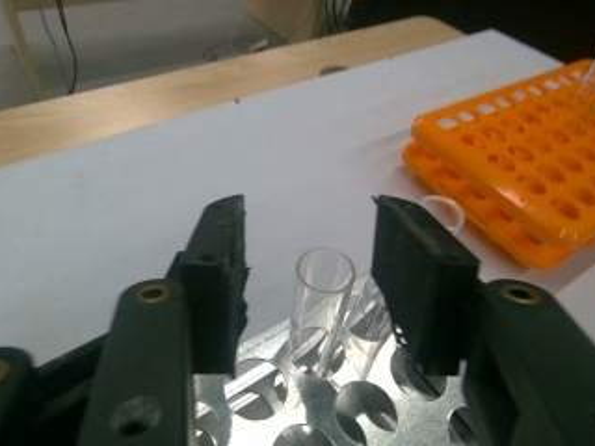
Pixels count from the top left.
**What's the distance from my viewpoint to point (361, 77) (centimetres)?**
41.2

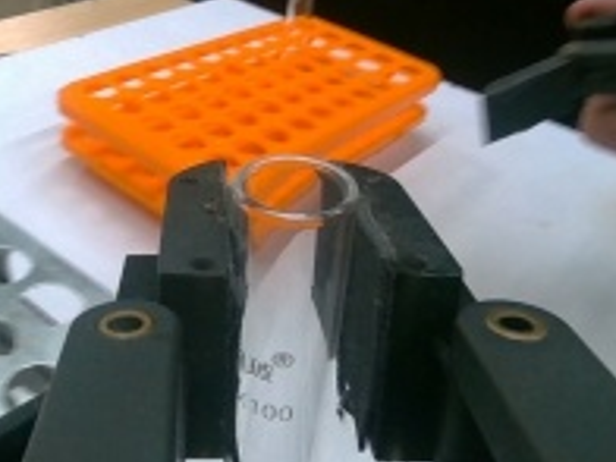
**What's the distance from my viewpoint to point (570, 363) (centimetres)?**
7.2

